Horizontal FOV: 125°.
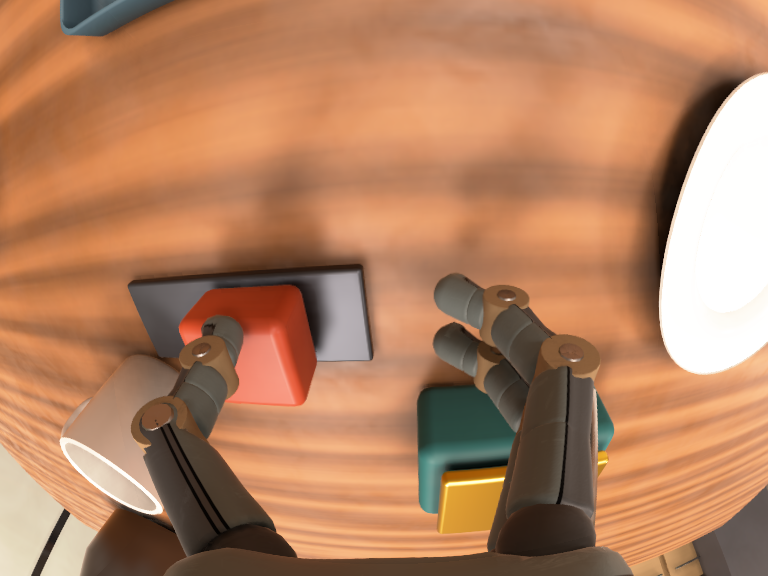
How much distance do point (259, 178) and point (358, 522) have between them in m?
0.30

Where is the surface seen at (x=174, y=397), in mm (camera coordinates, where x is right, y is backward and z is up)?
(-53, -76, -28)

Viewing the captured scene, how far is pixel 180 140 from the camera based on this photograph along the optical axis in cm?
12.3

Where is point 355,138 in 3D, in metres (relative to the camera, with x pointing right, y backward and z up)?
(-0.011, -0.123, 0.056)

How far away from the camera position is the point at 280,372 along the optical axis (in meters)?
0.13

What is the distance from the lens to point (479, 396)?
166mm

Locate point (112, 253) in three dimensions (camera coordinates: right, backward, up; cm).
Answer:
(-14.8, -15.2, 1.9)

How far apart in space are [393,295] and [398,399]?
0.07m

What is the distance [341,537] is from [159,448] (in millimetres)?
334

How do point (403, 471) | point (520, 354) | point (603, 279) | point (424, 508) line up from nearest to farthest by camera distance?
point (520, 354), point (603, 279), point (424, 508), point (403, 471)

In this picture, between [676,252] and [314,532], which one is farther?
[314,532]

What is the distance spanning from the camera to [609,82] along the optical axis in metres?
0.10

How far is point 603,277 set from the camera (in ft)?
0.48

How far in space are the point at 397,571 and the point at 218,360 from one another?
0.08 metres

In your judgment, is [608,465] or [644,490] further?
[644,490]

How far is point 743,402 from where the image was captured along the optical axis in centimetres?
19.6

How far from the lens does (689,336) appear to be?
139mm

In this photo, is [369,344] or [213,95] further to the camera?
[369,344]

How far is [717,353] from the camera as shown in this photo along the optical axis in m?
0.14

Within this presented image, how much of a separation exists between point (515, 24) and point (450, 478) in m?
0.18

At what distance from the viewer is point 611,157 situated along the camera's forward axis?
11.8 cm

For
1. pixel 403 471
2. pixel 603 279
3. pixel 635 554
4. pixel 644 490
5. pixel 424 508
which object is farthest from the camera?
pixel 635 554

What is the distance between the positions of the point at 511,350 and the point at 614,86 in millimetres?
115
